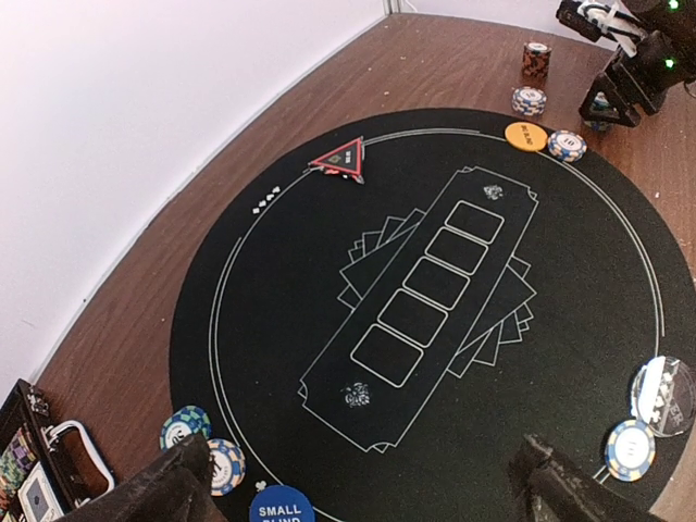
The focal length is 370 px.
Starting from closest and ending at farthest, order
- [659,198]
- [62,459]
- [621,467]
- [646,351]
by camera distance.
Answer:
[621,467]
[646,351]
[62,459]
[659,198]

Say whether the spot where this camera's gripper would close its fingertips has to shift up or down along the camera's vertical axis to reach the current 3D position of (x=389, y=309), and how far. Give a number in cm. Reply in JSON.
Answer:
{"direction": "up", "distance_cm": 2.4}

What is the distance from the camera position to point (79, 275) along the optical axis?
1.213 feet

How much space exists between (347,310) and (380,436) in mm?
102

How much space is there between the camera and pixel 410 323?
0.897 ft

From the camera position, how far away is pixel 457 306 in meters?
0.273

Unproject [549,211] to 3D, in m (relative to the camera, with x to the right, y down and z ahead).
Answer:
(0.176, -0.056, 0.302)

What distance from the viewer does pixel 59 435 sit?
25.3cm

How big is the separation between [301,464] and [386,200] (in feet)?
0.794

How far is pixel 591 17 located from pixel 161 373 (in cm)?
54.0

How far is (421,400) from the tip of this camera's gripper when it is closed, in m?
0.158

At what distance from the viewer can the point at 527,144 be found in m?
0.347

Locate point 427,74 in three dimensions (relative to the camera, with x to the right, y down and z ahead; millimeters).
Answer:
(100, -283, 467)

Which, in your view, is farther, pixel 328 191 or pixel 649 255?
pixel 328 191

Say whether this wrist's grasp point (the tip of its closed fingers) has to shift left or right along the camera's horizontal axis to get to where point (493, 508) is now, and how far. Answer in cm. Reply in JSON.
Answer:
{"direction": "right", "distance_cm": 8.6}

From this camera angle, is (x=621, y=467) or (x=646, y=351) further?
(x=646, y=351)

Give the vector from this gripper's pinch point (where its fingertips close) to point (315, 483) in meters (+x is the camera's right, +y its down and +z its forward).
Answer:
(-0.030, 0.092, 0.129)

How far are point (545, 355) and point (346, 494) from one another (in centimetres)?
17.0

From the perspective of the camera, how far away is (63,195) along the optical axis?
317 millimetres

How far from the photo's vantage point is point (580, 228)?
28.5 cm

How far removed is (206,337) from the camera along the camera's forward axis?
0.302 m

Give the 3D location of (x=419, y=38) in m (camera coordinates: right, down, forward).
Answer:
(0.107, -0.406, 0.544)

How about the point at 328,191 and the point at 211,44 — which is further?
the point at 211,44

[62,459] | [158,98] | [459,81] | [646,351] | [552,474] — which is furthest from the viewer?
[459,81]

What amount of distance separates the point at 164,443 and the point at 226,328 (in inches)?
4.42

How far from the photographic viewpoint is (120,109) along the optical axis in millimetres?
336

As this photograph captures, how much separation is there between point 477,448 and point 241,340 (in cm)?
20.2
